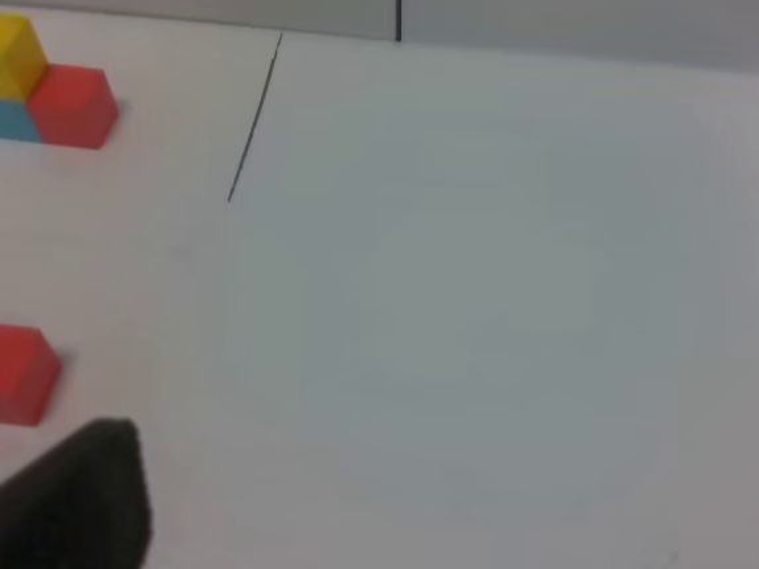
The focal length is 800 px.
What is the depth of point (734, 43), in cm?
64.1
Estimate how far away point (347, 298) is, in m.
0.510
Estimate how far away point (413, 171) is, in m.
0.581
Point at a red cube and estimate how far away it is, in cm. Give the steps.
Position in the image: (19, 373)
Endpoints: (31, 327), (31, 425)
Span in the image = 425 - 327 = 98 px
Real span: about 5.4 cm
Depth = focal length * real span / span in the image = 800 * 5.4 / 98 = 44.1 cm
